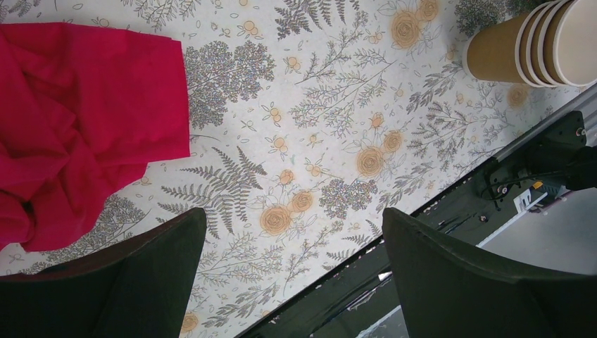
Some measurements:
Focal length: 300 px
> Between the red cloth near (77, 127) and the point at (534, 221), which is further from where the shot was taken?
point at (534, 221)
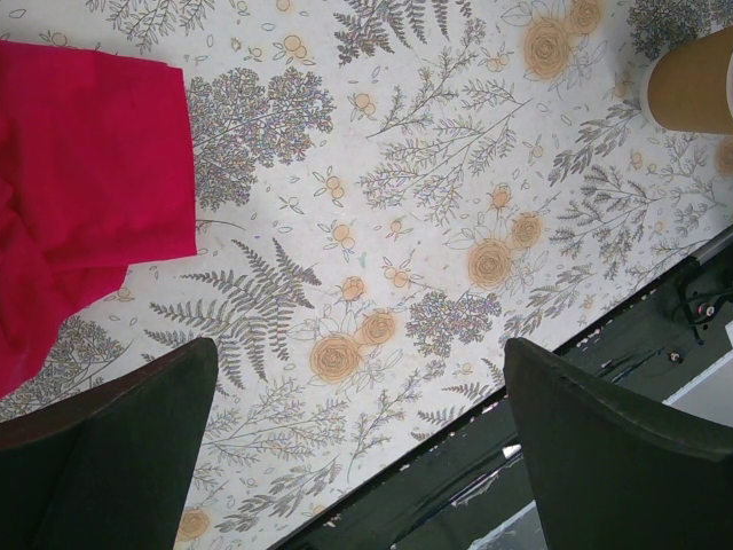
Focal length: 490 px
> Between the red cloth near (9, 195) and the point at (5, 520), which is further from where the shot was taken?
red cloth near (9, 195)
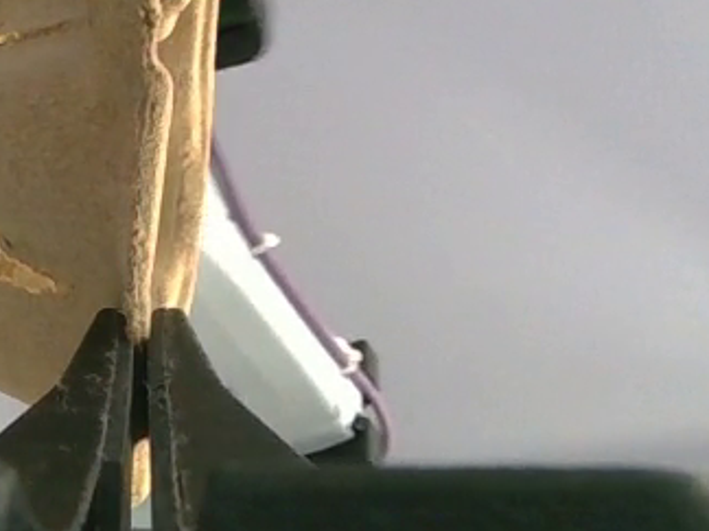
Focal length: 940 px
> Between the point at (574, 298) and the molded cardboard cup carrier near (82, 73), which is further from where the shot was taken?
point at (574, 298)
